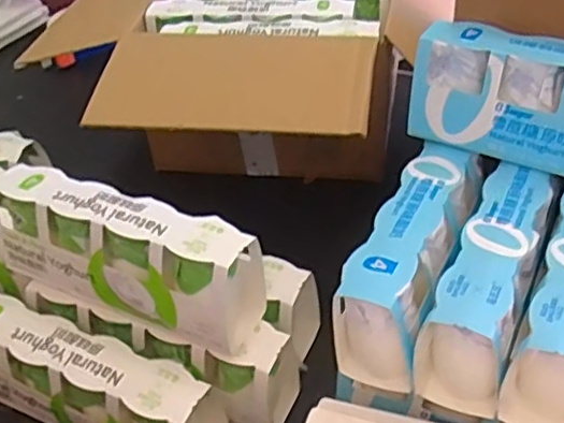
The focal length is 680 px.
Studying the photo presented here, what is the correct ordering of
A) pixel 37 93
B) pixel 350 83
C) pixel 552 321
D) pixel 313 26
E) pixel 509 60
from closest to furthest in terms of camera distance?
1. pixel 552 321
2. pixel 509 60
3. pixel 350 83
4. pixel 313 26
5. pixel 37 93

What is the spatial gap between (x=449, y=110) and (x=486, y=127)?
0.036m

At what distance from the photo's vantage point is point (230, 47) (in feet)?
2.576

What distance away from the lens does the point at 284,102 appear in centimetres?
70.0

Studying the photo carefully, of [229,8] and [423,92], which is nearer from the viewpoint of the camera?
[423,92]

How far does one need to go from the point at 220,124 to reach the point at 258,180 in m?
0.264

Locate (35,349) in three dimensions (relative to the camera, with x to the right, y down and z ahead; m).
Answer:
(-0.220, 0.123, 0.611)

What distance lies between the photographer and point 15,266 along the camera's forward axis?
68.5cm

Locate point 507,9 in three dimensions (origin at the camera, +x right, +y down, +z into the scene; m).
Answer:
(0.196, -0.176, 0.585)

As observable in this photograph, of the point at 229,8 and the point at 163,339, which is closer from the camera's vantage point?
the point at 163,339

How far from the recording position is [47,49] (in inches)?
35.35

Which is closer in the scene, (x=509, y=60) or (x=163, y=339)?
(x=509, y=60)

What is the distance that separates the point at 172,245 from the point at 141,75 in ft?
0.895

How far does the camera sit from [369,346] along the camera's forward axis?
20.94 inches

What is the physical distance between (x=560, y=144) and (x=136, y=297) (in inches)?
15.14

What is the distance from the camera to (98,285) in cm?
62.0

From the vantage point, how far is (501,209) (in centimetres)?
55.4

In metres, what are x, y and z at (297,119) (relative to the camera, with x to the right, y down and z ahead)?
(0.015, -0.093, 0.685)

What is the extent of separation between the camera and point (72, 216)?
1.982 ft

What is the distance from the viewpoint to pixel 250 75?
741mm

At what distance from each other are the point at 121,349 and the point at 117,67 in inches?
13.29

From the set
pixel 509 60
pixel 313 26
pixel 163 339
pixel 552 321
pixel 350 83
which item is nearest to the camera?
pixel 552 321

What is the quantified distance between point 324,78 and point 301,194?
0.264m
